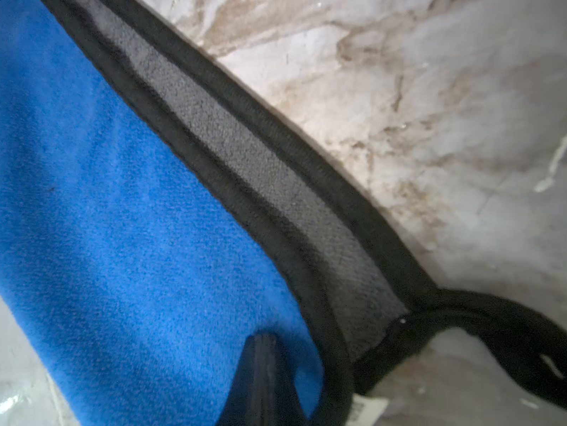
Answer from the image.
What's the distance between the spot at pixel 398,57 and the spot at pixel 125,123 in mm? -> The distance is about 109mm.
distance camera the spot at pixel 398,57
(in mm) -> Somewhere near 80mm.
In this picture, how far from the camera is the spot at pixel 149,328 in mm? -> Its depth is about 102mm.
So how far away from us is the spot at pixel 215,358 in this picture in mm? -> It's 95mm away.
